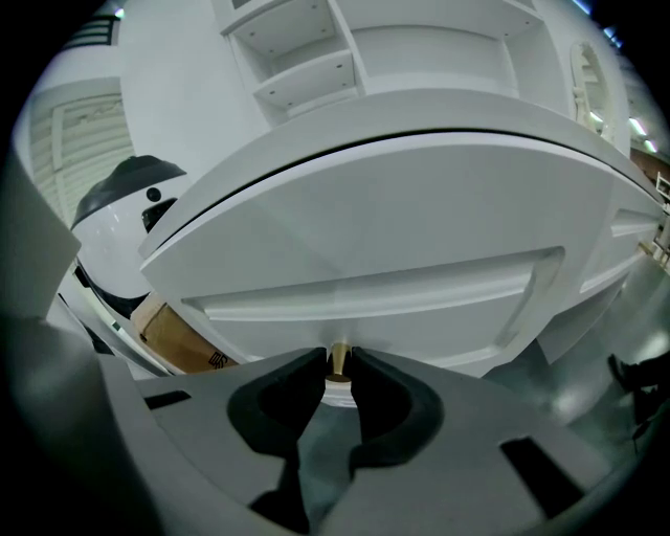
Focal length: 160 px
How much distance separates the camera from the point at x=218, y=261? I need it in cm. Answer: Approximately 9.0 centimetres.
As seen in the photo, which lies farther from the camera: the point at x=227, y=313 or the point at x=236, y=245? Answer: The point at x=227, y=313, by depth.
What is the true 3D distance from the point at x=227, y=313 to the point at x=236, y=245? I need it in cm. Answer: Around 8.0 centimetres.
